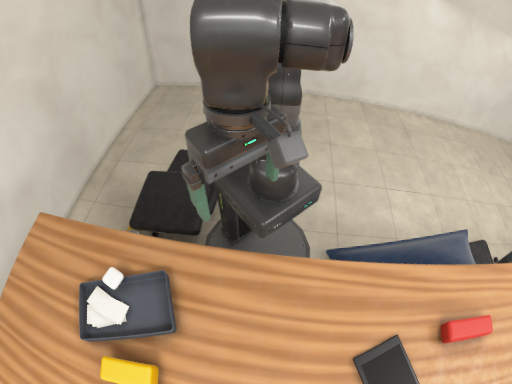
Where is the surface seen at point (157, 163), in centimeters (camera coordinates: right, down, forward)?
(-80.2, -23.2, 202.7)

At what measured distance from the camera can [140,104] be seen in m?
2.606

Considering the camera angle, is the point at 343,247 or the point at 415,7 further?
the point at 415,7

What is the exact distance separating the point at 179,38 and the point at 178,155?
4.659ft

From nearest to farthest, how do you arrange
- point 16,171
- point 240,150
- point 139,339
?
point 240,150
point 139,339
point 16,171

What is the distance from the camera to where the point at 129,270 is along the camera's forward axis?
25.30 inches

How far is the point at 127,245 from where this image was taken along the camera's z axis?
69.0 cm

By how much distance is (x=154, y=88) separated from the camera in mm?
2827

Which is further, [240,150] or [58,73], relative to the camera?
[58,73]

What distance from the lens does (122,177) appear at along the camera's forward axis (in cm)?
192.9

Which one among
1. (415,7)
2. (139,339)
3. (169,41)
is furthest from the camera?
(169,41)

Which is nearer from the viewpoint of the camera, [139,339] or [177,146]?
[139,339]

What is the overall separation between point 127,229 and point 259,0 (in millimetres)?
1755

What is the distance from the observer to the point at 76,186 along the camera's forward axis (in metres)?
1.766

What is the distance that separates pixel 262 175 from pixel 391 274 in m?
0.463

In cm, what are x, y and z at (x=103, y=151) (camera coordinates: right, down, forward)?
(-138.3, -36.7, 208.6)

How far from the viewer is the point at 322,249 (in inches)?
62.31

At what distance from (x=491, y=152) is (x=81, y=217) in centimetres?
437.5

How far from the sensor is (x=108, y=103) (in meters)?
2.030

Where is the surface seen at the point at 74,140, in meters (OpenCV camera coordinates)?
(-1.407, -0.399, 1.671)

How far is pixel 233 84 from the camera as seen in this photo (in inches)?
8.36

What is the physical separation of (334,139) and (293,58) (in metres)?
2.202

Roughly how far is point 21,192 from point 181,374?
5.075ft
